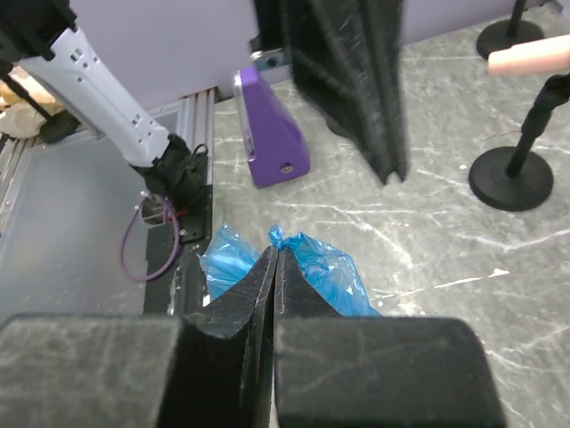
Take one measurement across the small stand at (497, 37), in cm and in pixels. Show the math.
True span ≈ 9.9 cm
Edge pixels: (477, 49), (526, 21)
Apparent span = √((526 − 477)² + (49 − 21)²) = 56 px
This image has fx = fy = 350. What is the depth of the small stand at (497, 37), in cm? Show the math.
Depth = focal length × true span ÷ apparent span = 350 × 9.9 ÷ 56 = 61.9 cm
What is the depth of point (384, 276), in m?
0.502
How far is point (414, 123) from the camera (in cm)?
62.4
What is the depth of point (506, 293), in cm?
44.9
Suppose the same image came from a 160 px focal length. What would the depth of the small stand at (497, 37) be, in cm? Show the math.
Depth = focal length × true span ÷ apparent span = 160 × 9.9 ÷ 56 = 28.3 cm
